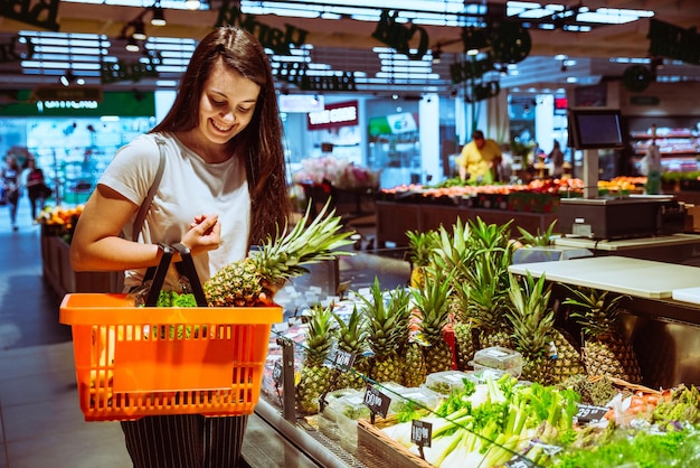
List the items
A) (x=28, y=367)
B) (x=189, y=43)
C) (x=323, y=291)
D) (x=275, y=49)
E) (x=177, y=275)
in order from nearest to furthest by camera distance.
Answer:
(x=177, y=275) → (x=323, y=291) → (x=28, y=367) → (x=275, y=49) → (x=189, y=43)

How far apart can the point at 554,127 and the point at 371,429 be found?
28.1m

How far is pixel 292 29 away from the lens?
407 inches

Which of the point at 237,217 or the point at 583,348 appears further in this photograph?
the point at 583,348

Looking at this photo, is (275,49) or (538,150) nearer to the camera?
(275,49)

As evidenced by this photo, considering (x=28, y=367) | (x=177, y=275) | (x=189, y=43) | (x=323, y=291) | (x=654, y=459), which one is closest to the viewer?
(x=654, y=459)

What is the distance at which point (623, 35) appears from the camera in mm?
14031

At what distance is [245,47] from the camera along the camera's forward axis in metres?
2.09

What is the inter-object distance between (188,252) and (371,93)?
68.5ft

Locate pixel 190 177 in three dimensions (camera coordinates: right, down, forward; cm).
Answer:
(-47, -17, 216)

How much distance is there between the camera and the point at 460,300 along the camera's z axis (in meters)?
3.33

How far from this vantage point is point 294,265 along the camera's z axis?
6.42ft

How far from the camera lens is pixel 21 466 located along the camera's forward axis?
13.9 ft

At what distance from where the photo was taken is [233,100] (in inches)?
82.1

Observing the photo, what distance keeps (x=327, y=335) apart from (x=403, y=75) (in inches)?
772

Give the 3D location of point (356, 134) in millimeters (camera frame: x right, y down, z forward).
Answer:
(223, -3596, 26734)

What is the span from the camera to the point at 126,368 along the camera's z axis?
1726 millimetres

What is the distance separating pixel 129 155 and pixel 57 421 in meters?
3.59

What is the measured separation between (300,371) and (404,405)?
23.4 inches

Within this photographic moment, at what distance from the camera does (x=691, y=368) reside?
2898 millimetres

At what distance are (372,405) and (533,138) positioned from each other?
27.8 metres

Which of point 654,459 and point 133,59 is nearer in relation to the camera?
point 654,459

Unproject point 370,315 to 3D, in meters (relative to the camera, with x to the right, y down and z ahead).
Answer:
(0.08, 0.32, 2.89)
